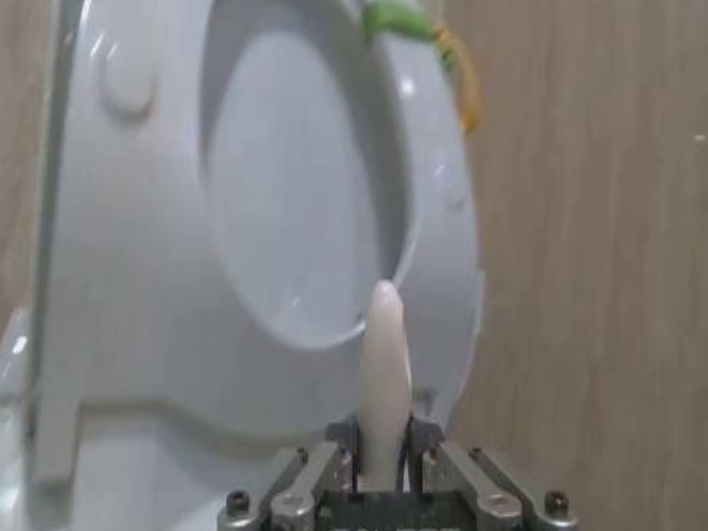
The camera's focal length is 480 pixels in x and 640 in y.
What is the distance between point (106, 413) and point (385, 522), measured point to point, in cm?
27 cm
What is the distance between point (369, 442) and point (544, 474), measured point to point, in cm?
65 cm
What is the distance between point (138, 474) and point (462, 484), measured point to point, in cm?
28 cm
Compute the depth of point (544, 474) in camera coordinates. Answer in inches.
29 in
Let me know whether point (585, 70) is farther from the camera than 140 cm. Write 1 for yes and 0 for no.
0
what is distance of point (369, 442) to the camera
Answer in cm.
18 cm
